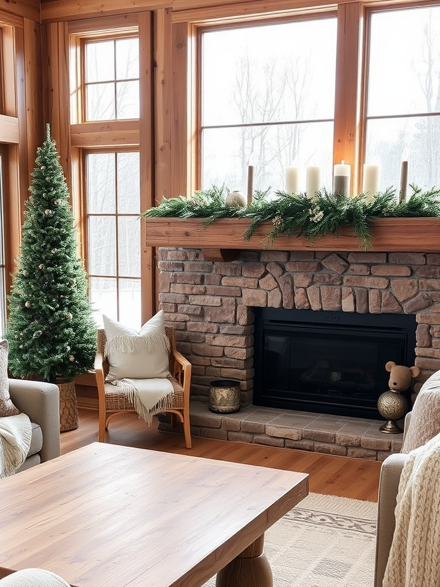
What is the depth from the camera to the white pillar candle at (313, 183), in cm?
472.7
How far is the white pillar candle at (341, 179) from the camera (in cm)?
464.8
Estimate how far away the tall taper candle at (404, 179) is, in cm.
452.7
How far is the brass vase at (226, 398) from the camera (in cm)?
514.8
